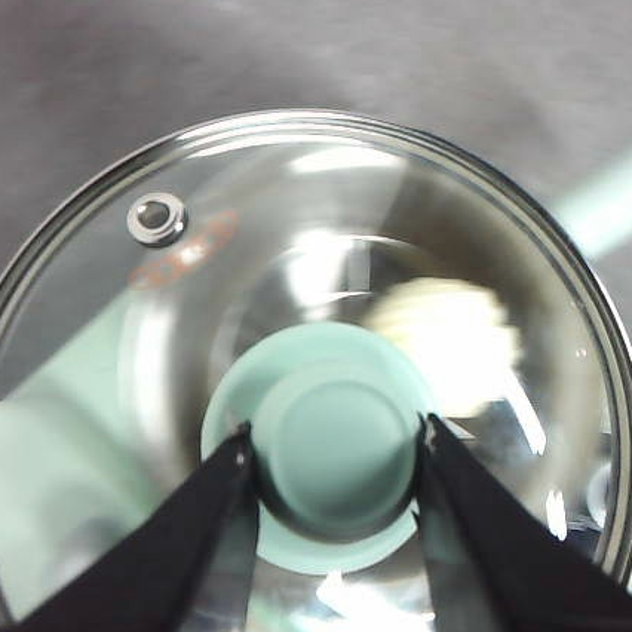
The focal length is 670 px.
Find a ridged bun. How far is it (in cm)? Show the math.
Location: (445, 321)
Opposite edges: (405, 282), (504, 397)
Size in the image = √((504 - 405)² + (397 - 282)²) = 152 px
Real size ≈ 3.8 cm
Distance from the camera = focal length · real size / size in the image = 670 · 3.8 / 152 = 16.8 cm
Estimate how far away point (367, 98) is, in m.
0.384
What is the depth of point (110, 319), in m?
0.161
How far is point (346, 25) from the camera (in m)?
0.389
